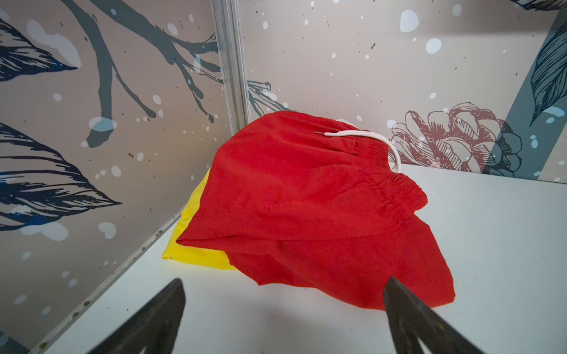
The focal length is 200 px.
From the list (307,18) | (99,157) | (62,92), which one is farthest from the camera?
(307,18)

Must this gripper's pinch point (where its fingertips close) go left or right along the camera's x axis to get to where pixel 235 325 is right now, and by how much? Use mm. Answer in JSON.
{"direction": "left", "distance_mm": 44}

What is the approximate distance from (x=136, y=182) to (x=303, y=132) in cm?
27.3

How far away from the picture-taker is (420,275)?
190mm

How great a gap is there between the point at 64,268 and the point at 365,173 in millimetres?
379

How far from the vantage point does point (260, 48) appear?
17.58 inches

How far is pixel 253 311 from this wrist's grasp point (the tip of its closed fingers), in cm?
13.3

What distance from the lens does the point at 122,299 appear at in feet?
0.69

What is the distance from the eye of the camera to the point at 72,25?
217 mm

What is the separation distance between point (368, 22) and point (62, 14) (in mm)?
438

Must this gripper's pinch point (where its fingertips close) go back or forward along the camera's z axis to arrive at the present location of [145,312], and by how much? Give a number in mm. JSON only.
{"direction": "back", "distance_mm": 23}

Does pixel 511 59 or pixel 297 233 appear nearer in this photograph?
pixel 297 233

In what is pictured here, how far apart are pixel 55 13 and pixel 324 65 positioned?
39.6 centimetres

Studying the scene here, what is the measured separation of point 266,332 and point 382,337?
0.342 ft

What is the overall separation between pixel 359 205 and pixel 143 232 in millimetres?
336

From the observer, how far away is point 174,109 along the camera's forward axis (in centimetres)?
35.2

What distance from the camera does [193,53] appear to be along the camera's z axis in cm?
37.4

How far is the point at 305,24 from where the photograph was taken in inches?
15.83

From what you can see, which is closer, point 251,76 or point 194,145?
point 194,145

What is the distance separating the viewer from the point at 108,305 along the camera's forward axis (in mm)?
207

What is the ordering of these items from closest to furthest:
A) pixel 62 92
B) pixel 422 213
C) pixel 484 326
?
pixel 484 326 → pixel 62 92 → pixel 422 213

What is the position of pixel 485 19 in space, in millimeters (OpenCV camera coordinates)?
(333, -236, 325)

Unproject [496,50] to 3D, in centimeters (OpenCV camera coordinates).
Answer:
(36.4, -19.4, 33.7)

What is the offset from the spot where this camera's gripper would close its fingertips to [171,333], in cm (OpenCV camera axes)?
(-4.6, 1.2, -1.0)

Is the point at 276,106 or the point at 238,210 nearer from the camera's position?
the point at 238,210

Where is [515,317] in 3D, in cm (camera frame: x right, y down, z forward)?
(21.9, 12.7, 18.7)

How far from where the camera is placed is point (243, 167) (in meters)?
0.24
